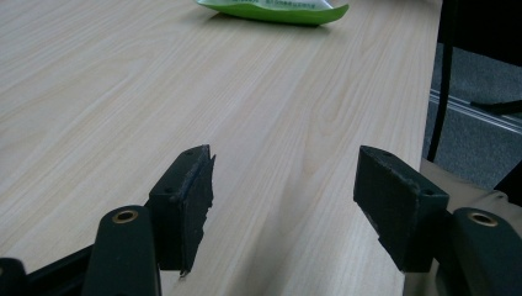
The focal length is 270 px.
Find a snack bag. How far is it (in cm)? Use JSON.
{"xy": [287, 14], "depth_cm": 25.9}
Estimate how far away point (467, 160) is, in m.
0.981
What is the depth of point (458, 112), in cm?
112.2
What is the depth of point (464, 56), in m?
1.364
